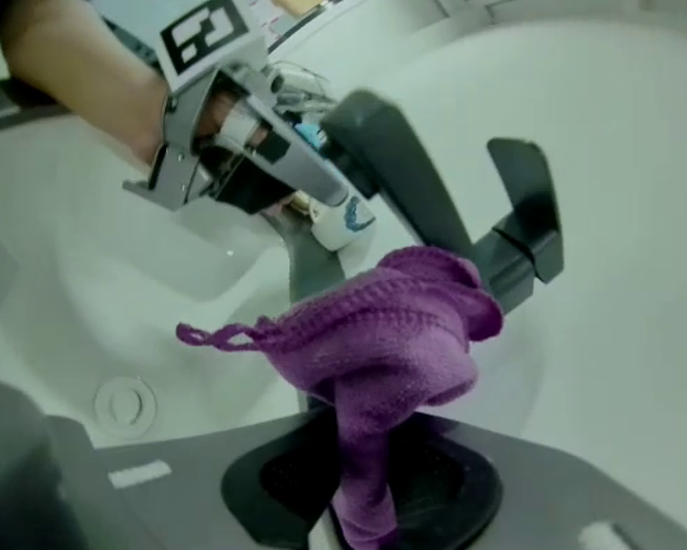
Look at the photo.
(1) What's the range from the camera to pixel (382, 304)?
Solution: 6.6 centimeters.
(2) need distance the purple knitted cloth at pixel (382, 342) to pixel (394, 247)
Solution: 23.9 centimeters.
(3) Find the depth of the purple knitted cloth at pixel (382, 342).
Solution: 6.2 centimeters.
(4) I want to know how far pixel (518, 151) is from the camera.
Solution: 7.1 centimeters.
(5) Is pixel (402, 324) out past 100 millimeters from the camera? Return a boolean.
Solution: False
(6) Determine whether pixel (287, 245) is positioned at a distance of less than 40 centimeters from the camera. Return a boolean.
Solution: True
